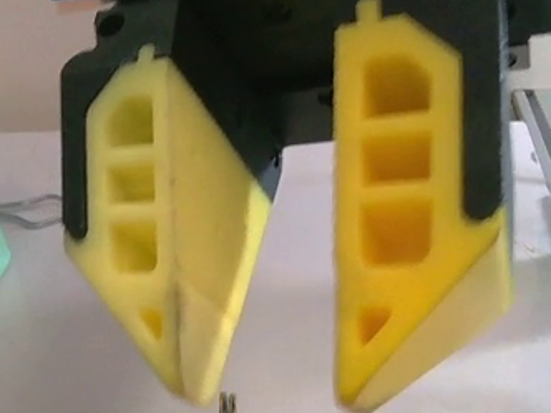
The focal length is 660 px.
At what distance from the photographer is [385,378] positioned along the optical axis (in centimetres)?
10.3

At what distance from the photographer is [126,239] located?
12.3 centimetres

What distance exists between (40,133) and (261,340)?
43.3 centimetres

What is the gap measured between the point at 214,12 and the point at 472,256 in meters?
0.076

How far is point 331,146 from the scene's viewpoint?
24.02 inches

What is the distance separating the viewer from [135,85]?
12.3cm

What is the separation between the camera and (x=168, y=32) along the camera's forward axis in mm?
126

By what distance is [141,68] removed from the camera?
4.85 inches

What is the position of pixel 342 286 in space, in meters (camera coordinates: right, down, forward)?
(0.010, 0.013, 0.104)

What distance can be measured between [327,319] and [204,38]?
0.956 ft

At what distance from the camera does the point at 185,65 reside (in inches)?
5.04

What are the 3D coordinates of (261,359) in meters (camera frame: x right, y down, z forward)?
(-0.009, 0.090, 0.381)

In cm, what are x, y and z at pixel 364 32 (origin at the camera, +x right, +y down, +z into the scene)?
(1.4, -2.8, 10.8)

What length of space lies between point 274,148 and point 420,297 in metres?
0.083

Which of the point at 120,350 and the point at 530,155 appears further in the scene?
the point at 530,155

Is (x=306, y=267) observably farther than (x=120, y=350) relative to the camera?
Yes

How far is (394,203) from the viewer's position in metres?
0.103

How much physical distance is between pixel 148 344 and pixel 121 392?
0.889 ft

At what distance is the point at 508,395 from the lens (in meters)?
0.345

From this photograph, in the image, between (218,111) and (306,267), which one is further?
(306,267)

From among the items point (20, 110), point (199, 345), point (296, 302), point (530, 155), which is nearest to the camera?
point (199, 345)

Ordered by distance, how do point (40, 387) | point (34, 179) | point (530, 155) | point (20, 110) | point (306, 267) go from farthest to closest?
1. point (20, 110)
2. point (34, 179)
3. point (530, 155)
4. point (306, 267)
5. point (40, 387)
